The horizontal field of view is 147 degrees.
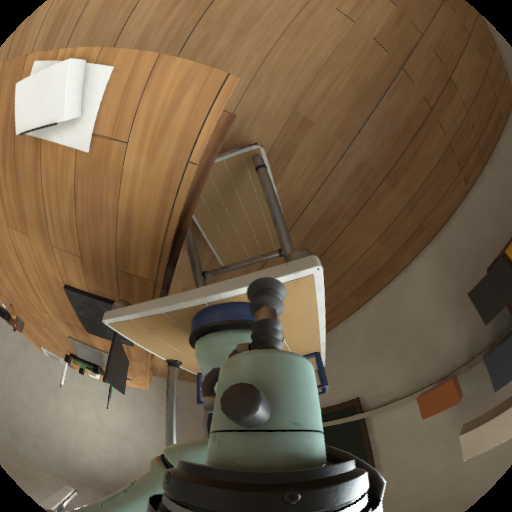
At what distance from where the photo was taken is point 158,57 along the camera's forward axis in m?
0.18

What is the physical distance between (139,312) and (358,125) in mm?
1380

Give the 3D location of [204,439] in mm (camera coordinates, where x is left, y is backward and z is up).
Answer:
(70, -182, -248)

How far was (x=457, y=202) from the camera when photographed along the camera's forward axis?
1344 millimetres

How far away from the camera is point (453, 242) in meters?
1.43

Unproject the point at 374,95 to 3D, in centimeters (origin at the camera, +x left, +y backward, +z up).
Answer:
(-72.0, -77.6, 97.5)

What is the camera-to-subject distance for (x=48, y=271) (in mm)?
452

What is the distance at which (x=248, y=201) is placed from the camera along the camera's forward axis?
109.4cm

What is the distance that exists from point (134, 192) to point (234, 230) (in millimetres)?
879

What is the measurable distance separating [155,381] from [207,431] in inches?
218.65

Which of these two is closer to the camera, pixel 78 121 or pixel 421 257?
pixel 78 121

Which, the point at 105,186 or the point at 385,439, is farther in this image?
the point at 385,439

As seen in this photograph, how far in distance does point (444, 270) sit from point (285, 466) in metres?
2.53

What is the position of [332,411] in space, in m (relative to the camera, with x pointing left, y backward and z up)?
(-1.076, -2.057, -2.187)

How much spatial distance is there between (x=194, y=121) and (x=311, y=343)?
1.873 ft

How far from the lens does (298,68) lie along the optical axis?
0.70m

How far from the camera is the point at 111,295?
566 millimetres

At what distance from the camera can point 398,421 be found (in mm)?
1273

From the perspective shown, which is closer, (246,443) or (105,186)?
(246,443)

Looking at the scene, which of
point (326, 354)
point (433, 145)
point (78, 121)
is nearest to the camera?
point (78, 121)

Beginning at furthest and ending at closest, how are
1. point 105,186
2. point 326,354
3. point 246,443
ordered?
point 326,354 → point 105,186 → point 246,443

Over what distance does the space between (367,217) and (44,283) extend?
2.06 m

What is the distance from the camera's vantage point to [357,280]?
6.516ft
